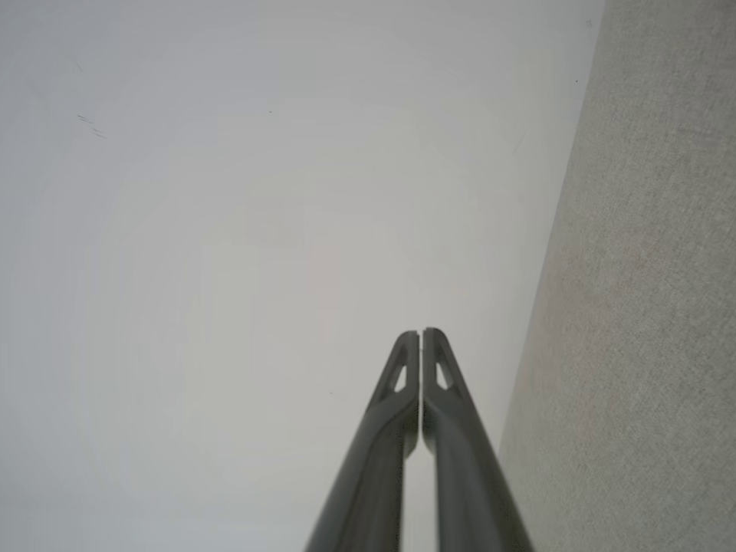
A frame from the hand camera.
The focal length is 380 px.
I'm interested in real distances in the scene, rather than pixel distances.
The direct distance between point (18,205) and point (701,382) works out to 73.4cm.
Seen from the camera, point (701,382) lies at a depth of 15.9cm.
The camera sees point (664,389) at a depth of 18.5cm.
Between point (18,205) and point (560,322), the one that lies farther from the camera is point (18,205).
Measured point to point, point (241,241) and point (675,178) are 48.7cm apart.
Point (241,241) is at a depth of 53.5cm.
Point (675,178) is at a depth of 18.2cm.
